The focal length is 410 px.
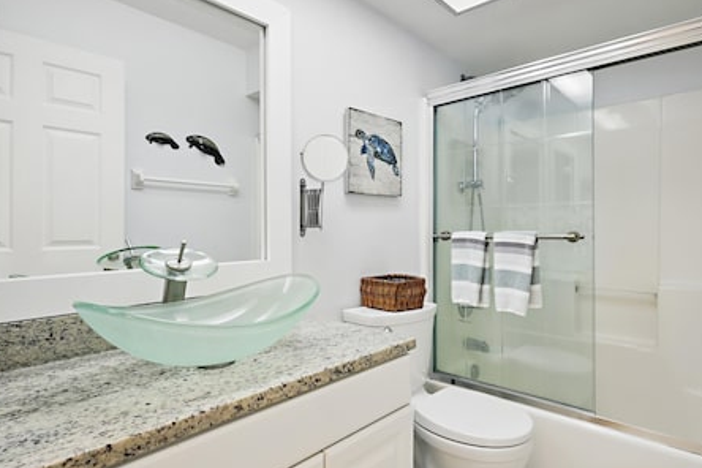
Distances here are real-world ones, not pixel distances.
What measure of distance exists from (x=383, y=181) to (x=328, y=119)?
40 centimetres

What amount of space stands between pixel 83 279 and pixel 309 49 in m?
1.11

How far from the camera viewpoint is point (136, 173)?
1.19m

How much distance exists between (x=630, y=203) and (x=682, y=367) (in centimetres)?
89

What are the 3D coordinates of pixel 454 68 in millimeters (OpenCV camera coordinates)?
(621, -974, 2366)

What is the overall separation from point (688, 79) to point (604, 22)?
0.60 m

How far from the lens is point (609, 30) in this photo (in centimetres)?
194

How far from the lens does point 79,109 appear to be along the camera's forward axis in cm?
110

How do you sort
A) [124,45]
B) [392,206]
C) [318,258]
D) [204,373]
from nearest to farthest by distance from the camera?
[204,373] → [124,45] → [318,258] → [392,206]

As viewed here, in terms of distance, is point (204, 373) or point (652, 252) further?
point (652, 252)

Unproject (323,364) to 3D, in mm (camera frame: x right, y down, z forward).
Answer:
(-56, 288, 921)

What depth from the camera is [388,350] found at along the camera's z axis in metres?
1.04

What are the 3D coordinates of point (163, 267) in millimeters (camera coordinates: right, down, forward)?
(-447, 82, 1041)

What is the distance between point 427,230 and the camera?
2165mm

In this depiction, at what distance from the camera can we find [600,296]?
2.25 meters

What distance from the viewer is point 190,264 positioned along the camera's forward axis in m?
1.07

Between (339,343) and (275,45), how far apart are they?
3.44 feet

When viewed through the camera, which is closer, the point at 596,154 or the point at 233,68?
the point at 233,68

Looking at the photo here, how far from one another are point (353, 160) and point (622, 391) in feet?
6.22

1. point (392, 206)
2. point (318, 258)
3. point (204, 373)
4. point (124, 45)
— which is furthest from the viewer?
point (392, 206)

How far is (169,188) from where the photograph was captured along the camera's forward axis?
4.11ft

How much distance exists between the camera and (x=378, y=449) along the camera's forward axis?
39.7 inches

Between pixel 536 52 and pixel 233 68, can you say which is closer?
pixel 233 68
